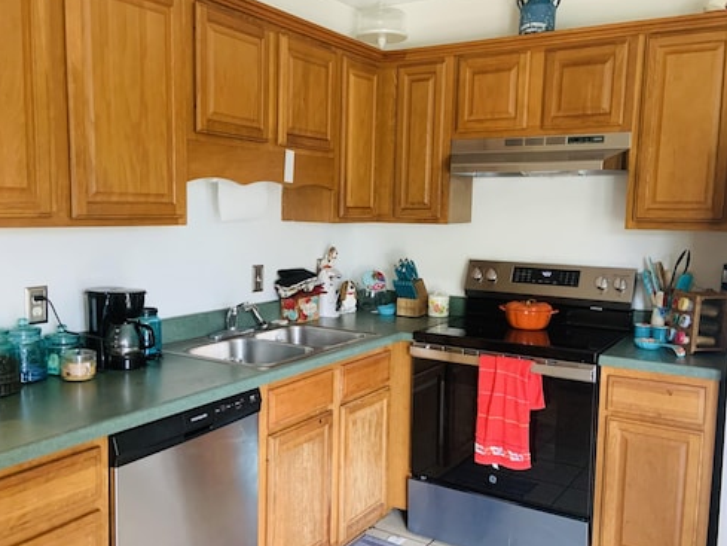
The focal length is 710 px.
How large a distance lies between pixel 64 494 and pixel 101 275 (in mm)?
973

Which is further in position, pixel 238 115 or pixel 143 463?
pixel 238 115

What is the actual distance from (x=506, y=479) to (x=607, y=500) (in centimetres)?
39

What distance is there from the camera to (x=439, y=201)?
11.1 ft

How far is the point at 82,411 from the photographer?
184 centimetres

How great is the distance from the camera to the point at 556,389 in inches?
111

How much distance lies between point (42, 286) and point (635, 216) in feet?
7.49

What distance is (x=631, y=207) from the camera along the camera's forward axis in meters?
2.97

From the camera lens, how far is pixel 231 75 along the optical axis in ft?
8.34

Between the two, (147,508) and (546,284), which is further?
(546,284)

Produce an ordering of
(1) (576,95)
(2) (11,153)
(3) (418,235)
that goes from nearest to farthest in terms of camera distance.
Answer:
(2) (11,153)
(1) (576,95)
(3) (418,235)

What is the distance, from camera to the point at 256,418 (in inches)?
91.6

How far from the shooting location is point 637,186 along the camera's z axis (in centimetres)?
294

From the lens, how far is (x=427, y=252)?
12.3 ft

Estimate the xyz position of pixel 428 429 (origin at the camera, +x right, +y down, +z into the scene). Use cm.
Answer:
(29, 69, 313)

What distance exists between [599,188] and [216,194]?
1731 millimetres

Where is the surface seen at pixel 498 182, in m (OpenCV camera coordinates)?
(0.66, -0.45, 3.54)

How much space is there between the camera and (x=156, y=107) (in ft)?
7.43

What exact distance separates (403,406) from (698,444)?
1182 millimetres

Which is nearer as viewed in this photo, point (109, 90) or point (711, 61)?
point (109, 90)

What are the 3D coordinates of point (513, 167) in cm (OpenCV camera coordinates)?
(66, -46, 316)

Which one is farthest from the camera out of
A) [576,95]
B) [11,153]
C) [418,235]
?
[418,235]

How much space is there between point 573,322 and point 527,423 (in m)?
0.72
